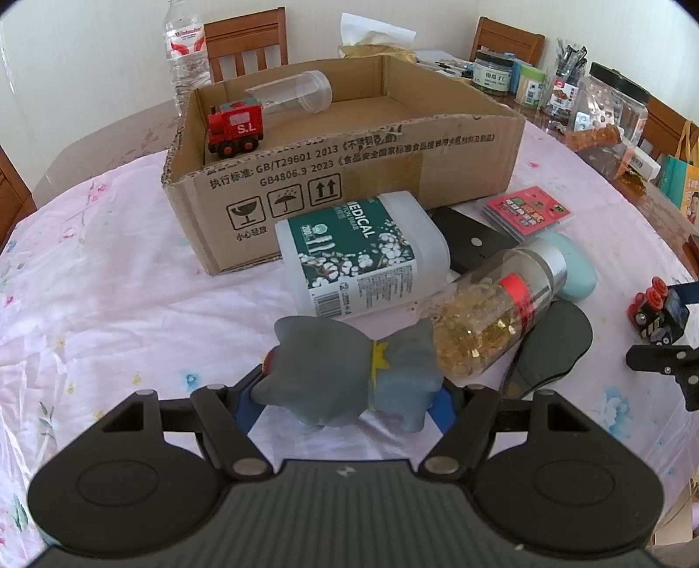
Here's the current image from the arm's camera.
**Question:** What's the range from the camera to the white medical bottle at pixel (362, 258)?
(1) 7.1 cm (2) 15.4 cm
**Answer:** (2) 15.4 cm

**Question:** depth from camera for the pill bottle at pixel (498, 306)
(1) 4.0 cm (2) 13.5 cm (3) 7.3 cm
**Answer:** (2) 13.5 cm

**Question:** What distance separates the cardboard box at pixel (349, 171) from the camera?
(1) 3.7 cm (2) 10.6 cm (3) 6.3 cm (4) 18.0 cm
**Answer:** (4) 18.0 cm

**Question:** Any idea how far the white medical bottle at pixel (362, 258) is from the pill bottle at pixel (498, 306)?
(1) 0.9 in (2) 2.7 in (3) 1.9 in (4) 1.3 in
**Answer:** (2) 2.7 in

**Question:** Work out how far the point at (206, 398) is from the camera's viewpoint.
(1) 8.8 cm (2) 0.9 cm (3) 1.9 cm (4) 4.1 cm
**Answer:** (1) 8.8 cm

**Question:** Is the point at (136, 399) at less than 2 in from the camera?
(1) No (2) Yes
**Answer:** (1) No

